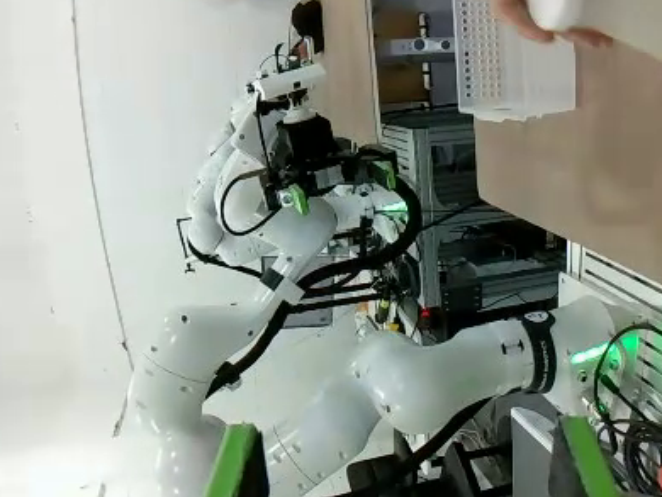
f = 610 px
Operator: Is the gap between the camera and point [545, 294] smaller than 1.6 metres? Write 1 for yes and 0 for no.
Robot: 0
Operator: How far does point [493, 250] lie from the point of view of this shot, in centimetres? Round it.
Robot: 239 centimetres, roughly.
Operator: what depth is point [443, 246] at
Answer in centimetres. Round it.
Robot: 236 centimetres or so.
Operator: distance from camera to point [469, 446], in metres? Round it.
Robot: It's roughly 3.16 metres from the lens.
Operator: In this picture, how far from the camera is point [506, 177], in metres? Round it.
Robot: I'd say 0.91 metres.
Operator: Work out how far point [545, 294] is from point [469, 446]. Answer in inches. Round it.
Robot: It comes to 51 inches.
